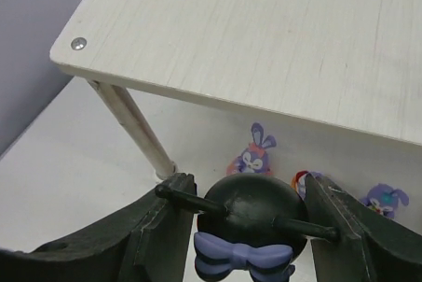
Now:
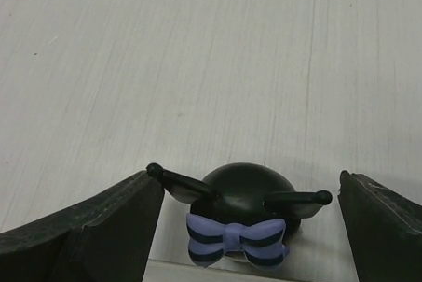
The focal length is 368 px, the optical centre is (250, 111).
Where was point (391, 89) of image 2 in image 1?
out of view
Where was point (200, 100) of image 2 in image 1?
[304, 24]
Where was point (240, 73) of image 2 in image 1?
[332, 12]
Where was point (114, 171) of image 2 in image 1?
[244, 58]
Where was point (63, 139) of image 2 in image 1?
[209, 36]
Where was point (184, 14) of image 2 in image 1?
out of view
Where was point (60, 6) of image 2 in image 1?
out of view
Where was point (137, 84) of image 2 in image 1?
[260, 9]
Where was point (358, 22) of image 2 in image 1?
out of view
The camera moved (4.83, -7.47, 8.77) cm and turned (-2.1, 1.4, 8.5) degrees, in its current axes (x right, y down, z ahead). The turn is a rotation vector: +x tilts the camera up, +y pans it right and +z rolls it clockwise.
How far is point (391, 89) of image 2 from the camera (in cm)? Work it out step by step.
Same point in image 1: out of view, so can't triangulate
Depth ≈ 18.1 cm
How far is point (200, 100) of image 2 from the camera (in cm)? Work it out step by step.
Same point in image 1: (304, 24)
Lens distortion: small
Without the rotation = (304, 24) rotated by (2.1, -1.4, -8.5) degrees = (281, 4)
Disparity in y = 4 - 100 = -96 px
Pixels from centre = 4 - 111 = -107 px
Depth = (focal length · move down - pixels from centre · move ahead) / disparity = (368 · (-7.47) - (-107) · 8.77) / (-96) = (-2748.96 - (-938.39)) / (-96) = -1810.57 / (-96) = 18.9 cm
